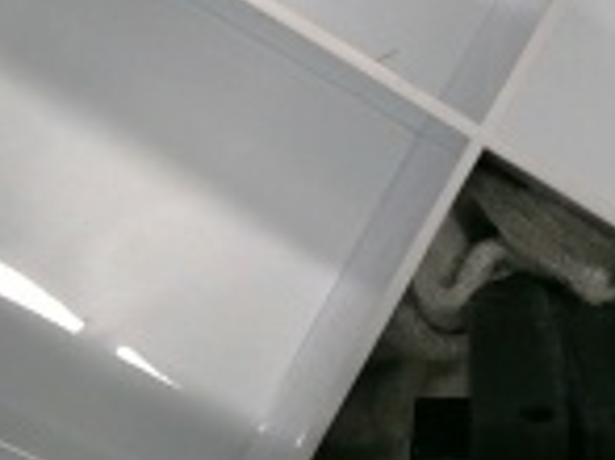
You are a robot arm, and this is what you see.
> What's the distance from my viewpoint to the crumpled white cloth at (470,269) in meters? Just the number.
0.103
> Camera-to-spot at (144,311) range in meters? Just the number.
0.137
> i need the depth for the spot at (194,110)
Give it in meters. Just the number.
0.134
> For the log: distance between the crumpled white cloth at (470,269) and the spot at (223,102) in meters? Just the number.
0.048
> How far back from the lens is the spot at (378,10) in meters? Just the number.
0.130
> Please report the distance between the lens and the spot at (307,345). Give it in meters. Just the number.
0.133
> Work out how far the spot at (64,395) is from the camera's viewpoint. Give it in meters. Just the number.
0.139
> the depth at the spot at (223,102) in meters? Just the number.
0.133
